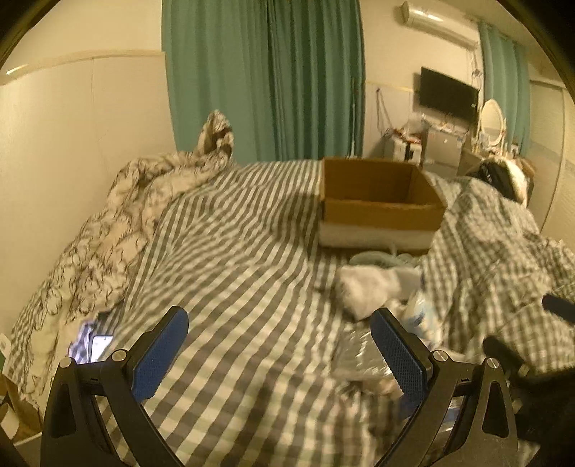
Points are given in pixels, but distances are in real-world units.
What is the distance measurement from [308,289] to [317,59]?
234.6cm

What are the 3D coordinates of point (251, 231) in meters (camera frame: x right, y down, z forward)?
(-0.053, -0.026, 0.416)

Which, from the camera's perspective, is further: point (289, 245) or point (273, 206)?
point (273, 206)

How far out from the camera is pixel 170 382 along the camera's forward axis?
0.388 ft

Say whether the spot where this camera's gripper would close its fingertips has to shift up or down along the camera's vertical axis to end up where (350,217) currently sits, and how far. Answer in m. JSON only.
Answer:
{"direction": "up", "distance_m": 0.078}

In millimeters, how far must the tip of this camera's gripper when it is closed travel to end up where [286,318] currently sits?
101

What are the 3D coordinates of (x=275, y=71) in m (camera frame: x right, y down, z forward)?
(-0.036, -1.750, 1.717)

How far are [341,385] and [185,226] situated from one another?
1.212 feet

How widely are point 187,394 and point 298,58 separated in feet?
8.257

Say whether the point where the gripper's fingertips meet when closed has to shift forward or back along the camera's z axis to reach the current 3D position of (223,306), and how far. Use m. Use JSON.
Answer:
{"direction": "forward", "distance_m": 0.069}

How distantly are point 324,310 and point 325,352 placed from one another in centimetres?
6.6

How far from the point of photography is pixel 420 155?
5.092ft

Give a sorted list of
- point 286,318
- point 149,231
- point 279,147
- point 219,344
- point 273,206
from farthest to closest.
1. point 279,147
2. point 273,206
3. point 149,231
4. point 286,318
5. point 219,344

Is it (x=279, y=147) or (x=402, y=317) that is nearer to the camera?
(x=402, y=317)

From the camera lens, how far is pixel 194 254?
0.296m

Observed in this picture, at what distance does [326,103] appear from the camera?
1.867m

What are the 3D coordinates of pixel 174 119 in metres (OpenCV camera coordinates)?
(-0.414, -0.501, 0.702)

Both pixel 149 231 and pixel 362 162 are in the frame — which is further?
pixel 362 162

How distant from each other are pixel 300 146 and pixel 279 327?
233.3cm

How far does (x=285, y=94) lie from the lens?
1.894 m

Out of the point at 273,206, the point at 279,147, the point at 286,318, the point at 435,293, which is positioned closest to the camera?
the point at 286,318

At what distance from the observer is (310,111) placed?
1.955 metres

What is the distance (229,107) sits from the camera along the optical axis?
111.7 centimetres

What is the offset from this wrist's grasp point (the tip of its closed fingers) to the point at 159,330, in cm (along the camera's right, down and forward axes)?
(-5.1, 0.1, -5.1)

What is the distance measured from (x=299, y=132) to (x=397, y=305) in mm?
2274

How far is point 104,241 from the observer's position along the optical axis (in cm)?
34.8

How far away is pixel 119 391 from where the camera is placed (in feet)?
0.140
